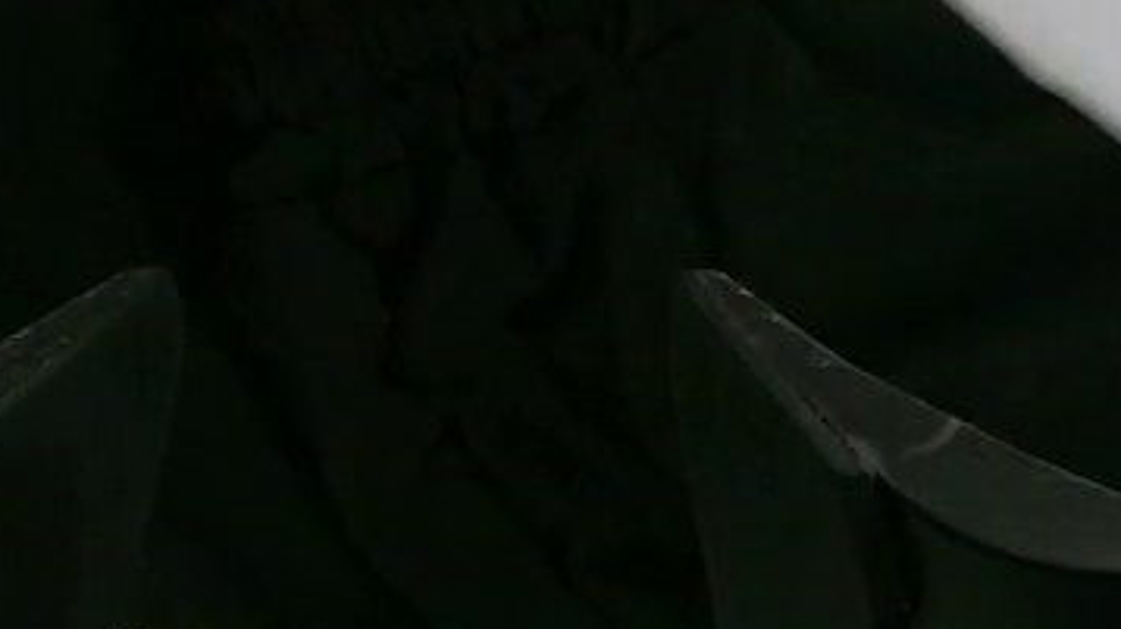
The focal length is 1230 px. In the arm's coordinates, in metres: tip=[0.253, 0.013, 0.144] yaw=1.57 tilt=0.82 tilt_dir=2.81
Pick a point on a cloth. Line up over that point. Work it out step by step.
Cloth: pixel (358, 20)
Going straight down, the gripper lands at: (279, 176)
Gap right in the picture ≈ 0.018 m
Gap up in the picture ≈ 0.033 m
Picture right, in the arm's axes = (cos(yaw), sin(yaw)) = (cos(1.57), sin(1.57)) = (0.001, 1.000)
Picture up, in the arm's axes = (-sin(yaw), cos(yaw)) = (-1.000, 0.001)
Move = gap right · picture right + gap up · picture up = 0.018 · (0.001, 1.000) + 0.033 · (-1.000, 0.001) = (-0.033, 0.018) m
Goal = tip + move = (0.253, 0.013) + (-0.033, 0.018) = (0.220, 0.031) m
Distance to move = √((-0.033)² + 0.018²) = 0.038 m
Lined up before the move (within 0.02 m)? 0.038 ≥ 0.02, so no
